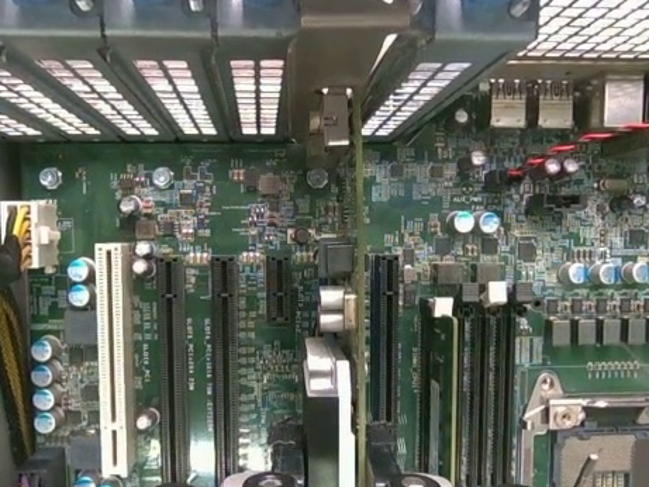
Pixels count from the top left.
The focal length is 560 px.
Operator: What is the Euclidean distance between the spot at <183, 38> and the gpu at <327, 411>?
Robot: roughly 8.9 centimetres
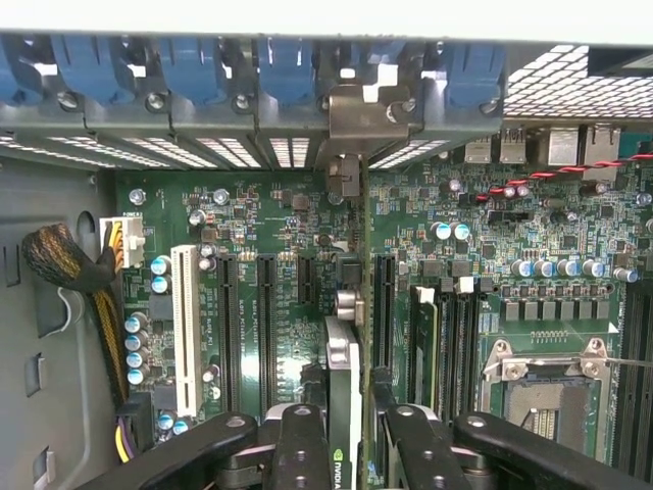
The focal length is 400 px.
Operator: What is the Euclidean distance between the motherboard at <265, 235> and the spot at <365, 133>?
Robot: roughly 11.9 centimetres
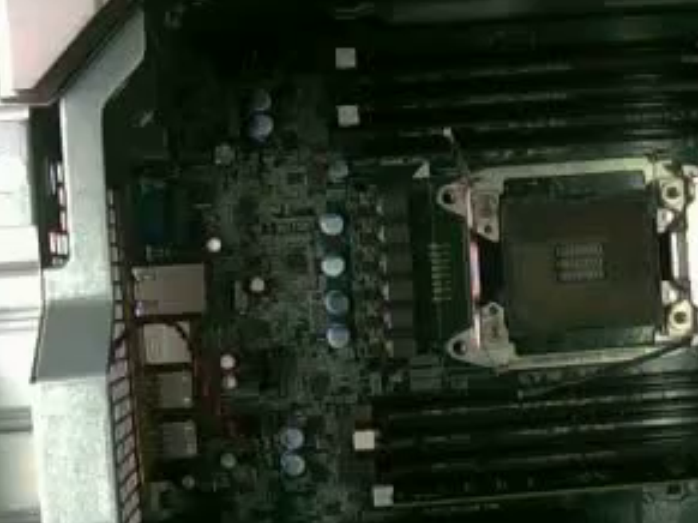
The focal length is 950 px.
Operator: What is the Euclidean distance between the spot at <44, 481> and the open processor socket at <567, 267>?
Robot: roughly 22.0 centimetres
